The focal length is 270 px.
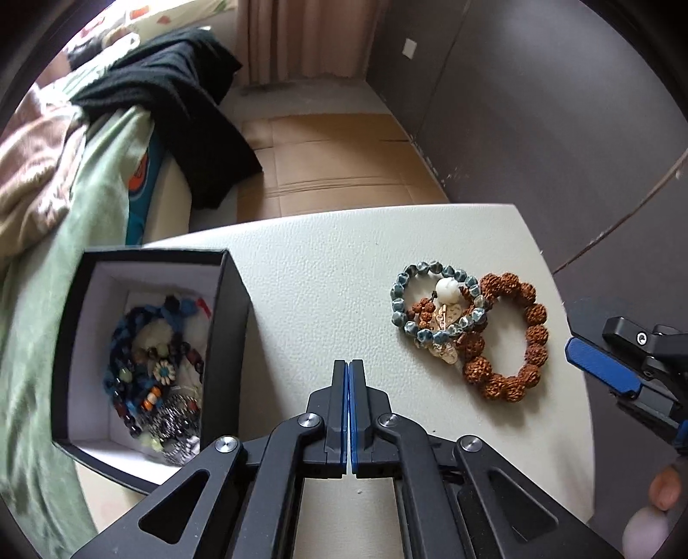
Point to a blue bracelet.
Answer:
[402,301]

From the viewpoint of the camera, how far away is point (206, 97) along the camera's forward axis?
1.346 ft

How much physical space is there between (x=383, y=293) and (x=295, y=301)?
5.7cm

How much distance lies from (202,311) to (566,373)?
28.5 centimetres

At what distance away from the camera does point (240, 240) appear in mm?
173

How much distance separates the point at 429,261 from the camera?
185mm

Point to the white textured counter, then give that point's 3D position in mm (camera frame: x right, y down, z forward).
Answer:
[309, 275], at (-24, -15, 170)

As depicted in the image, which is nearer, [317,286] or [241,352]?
[241,352]

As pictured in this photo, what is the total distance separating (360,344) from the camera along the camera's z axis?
158mm

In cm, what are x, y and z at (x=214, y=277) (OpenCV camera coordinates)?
(-6.7, -1.1, 12.3)

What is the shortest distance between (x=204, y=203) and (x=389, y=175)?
60.0cm

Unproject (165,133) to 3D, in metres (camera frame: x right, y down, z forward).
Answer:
(-0.360, -0.331, 0.357)

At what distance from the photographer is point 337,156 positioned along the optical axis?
2.733 ft

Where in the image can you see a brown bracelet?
[533, 318]

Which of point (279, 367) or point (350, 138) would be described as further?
point (350, 138)

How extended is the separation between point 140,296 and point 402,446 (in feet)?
0.59

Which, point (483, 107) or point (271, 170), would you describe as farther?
point (271, 170)

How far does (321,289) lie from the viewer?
0.17 m

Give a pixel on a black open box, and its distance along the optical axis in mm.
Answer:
[232,327], 122 mm

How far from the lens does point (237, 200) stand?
71.6 centimetres

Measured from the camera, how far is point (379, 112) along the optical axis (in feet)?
3.27
